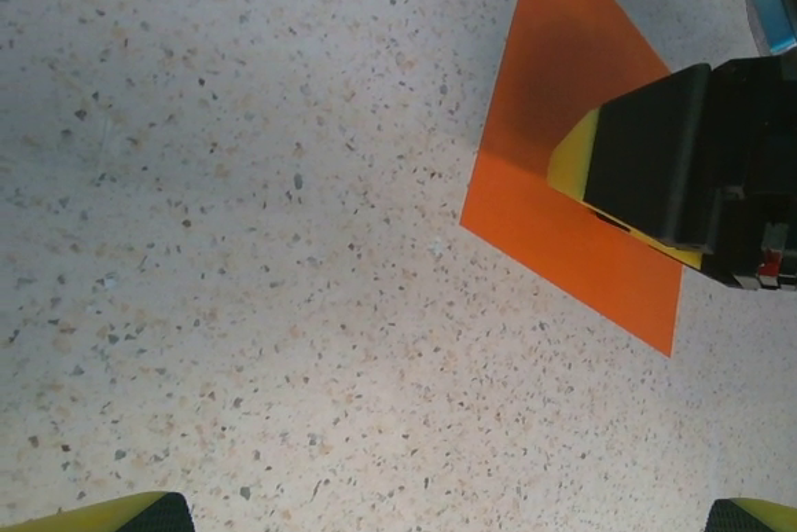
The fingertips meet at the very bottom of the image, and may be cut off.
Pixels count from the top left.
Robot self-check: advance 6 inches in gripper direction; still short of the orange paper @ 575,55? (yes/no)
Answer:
Yes.
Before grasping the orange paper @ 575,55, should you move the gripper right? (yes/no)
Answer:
Yes.
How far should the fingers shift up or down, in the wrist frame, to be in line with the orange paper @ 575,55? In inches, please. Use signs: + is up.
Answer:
+2.8
